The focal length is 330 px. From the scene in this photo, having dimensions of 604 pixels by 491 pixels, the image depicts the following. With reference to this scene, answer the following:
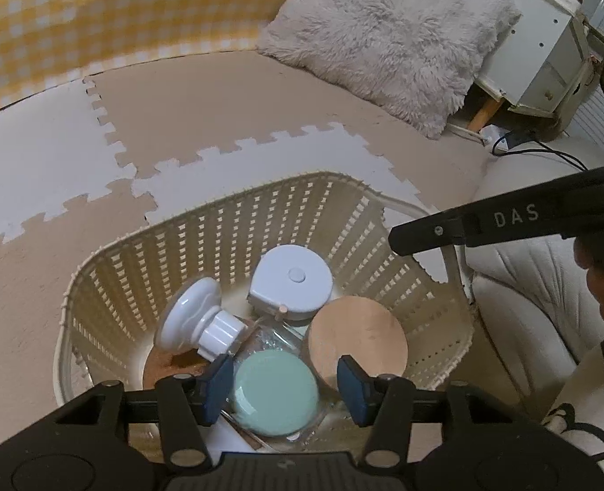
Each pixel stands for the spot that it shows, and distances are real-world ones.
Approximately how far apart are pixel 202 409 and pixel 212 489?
0.05 metres

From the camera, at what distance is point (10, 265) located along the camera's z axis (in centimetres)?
20.0

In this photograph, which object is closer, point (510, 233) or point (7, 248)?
point (510, 233)

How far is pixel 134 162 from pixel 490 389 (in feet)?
1.37

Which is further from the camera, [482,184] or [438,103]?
[438,103]

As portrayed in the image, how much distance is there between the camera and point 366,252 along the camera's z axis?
0.749 feet

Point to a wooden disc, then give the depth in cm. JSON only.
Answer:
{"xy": [356, 339], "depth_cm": 19.6}

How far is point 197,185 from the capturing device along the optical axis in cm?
30.1

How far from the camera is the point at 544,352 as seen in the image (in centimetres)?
24.6

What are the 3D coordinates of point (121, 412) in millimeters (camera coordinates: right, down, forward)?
(-51, 46, 74)

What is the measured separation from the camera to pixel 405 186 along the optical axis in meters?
0.39

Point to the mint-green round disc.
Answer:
(275, 394)

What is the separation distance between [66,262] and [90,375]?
0.503 ft

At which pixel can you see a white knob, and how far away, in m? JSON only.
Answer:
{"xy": [197, 317], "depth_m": 0.166}

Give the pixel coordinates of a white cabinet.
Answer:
[537, 56]

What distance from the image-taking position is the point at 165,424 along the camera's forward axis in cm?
6.7

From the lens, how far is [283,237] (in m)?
0.23

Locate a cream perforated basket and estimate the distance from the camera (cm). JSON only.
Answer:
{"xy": [215, 237], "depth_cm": 18.3}

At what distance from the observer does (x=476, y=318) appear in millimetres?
298

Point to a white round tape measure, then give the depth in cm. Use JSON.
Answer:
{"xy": [292, 283], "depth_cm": 21.3}

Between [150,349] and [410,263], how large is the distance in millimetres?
179

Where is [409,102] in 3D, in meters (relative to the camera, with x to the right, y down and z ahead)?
(0.174, -0.234, 0.478)

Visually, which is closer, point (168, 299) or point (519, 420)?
point (519, 420)
